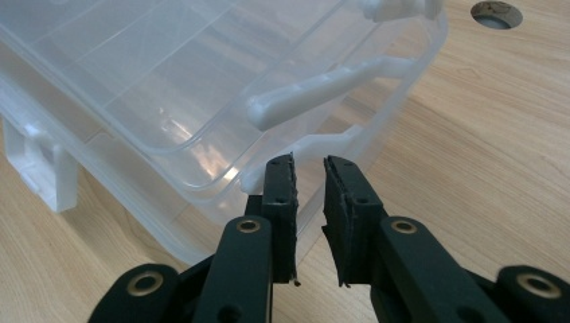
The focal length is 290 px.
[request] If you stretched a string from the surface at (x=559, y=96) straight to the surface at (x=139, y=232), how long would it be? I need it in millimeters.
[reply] 364 mm
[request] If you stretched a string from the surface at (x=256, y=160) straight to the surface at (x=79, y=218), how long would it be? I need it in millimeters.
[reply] 143 mm
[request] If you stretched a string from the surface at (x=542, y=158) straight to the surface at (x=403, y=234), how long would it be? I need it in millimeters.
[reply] 232 mm
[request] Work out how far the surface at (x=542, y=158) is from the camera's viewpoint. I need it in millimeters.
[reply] 223 mm
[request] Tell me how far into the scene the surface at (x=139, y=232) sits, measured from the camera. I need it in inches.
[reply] 8.5 in
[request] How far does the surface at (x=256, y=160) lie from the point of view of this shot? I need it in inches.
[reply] 9.1 in
